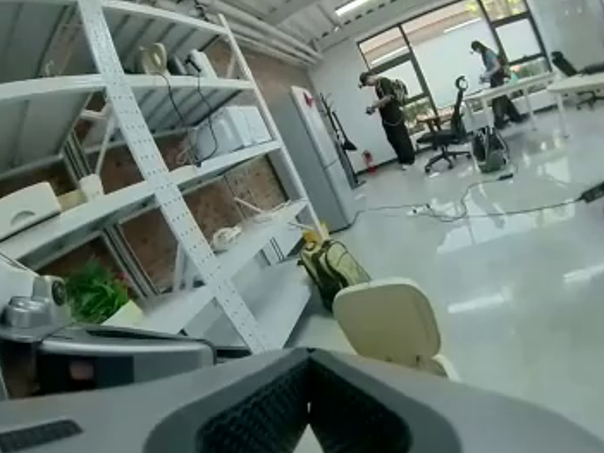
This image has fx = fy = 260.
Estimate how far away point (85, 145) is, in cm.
106.7
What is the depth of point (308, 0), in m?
2.732
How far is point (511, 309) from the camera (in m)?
0.889
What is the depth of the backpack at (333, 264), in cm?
149.2
